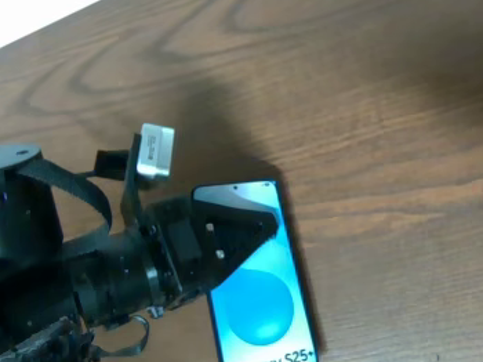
Robot self-check: advance 8 centimetres in gripper direction; still short of the phone?
Yes
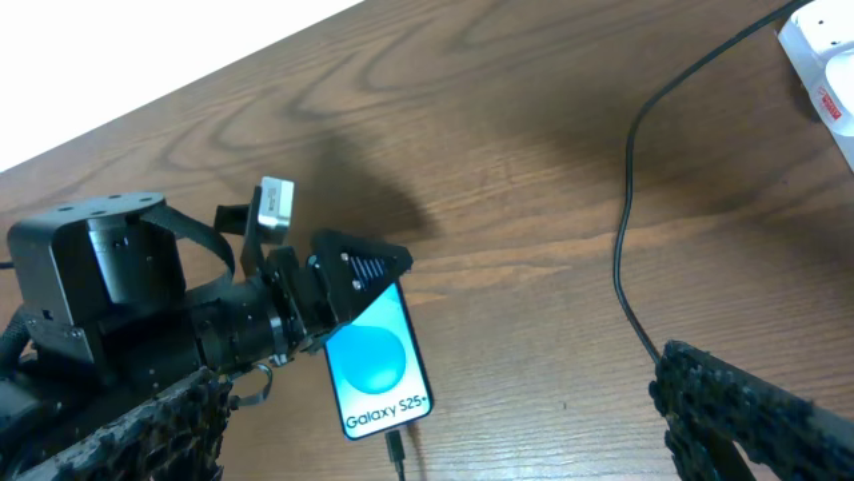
Robot self-check: advance 8.4 centimetres in gripper direction; still short of the phone?
Yes
